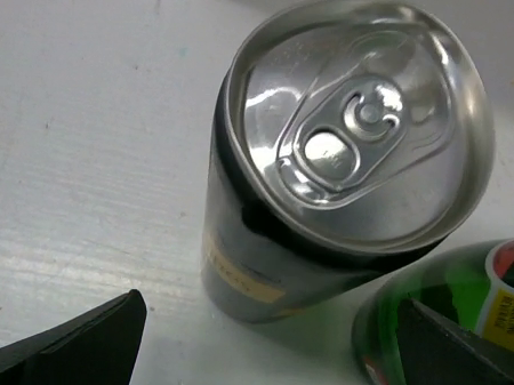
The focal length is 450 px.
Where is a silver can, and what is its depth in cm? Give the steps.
Location: (352, 136)
Edges: (211, 151), (489, 174)
Span in pixels = √((489 − 211)² + (174 − 151)²) = 279 px
Actual span ≈ 5.3 cm
Depth = focal length × actual span ÷ span in pixels = 450 × 5.3 ÷ 279 = 8.5 cm
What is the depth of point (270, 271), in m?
0.100
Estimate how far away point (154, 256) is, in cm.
21.2
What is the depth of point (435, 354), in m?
0.111
